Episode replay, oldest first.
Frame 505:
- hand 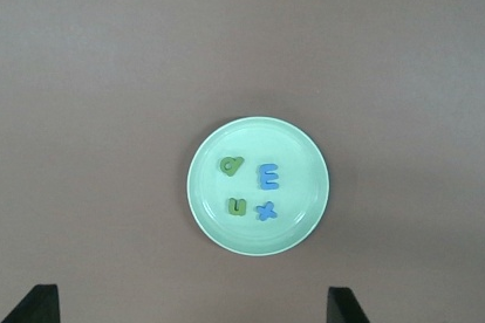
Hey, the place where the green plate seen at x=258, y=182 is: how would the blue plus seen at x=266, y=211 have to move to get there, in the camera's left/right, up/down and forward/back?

left 1.2cm, up 4.3cm and forward 0.1cm

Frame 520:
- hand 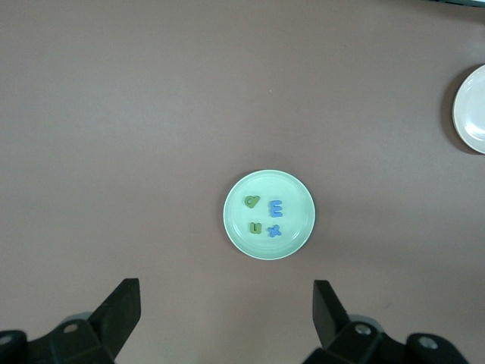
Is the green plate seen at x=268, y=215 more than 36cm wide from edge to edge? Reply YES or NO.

NO

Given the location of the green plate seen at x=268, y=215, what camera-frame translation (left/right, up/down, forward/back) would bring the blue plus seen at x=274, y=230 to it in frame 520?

left 1.2cm, up 3.4cm and forward 0.2cm

